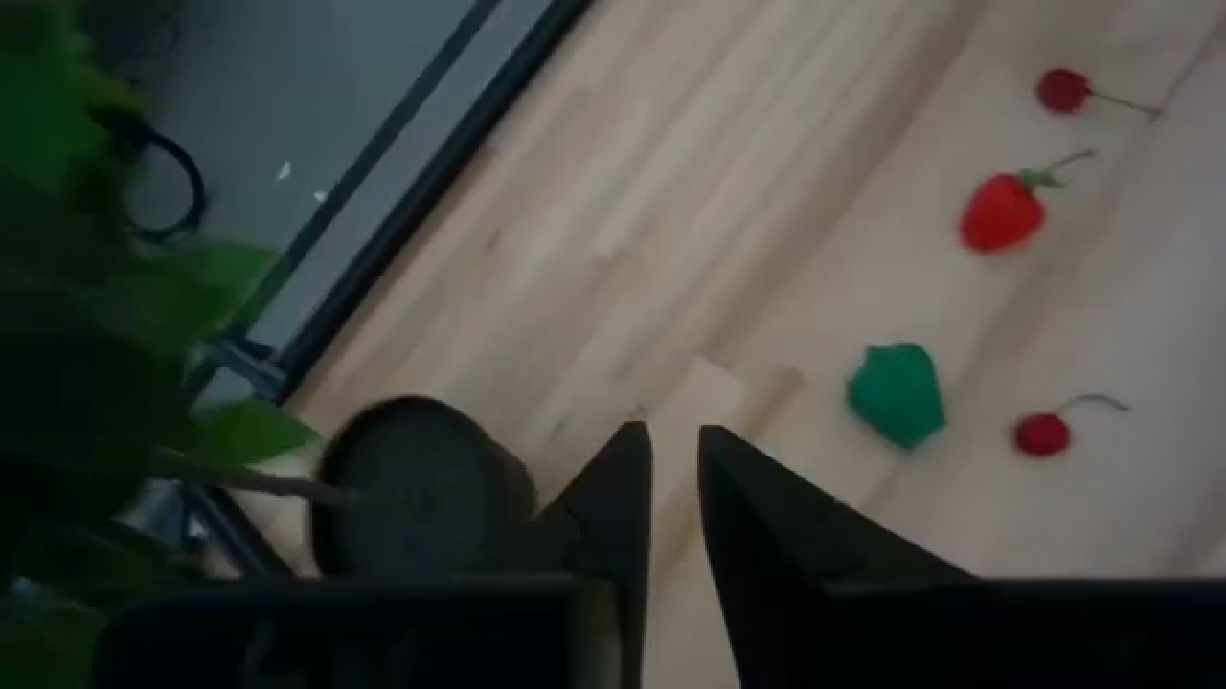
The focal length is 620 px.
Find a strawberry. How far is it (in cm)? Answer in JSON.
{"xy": [1006, 213], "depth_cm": 35.3}
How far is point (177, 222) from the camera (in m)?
1.722
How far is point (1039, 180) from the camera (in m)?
0.348
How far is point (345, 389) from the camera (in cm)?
48.0
